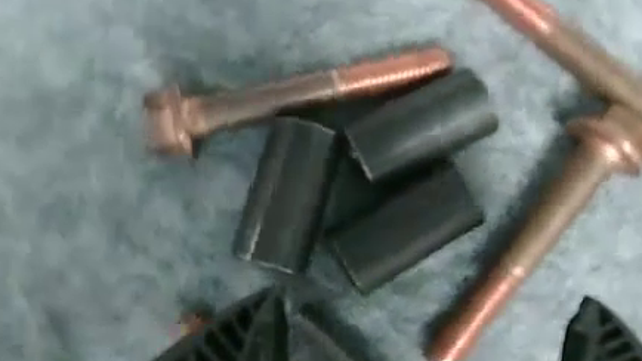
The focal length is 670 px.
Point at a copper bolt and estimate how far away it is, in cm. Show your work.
Location: (179, 119)
Endpoints: (148, 125), (403, 86)
Apparent span = √((403 − 148)² + (125 − 86)²) = 258 px
Real span ≈ 6.1 cm
Depth = focal length × real span ÷ apparent span = 670 × 6.1 ÷ 258 = 15.8 cm
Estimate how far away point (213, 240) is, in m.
0.160
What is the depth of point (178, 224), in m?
0.160
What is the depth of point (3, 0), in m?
0.167
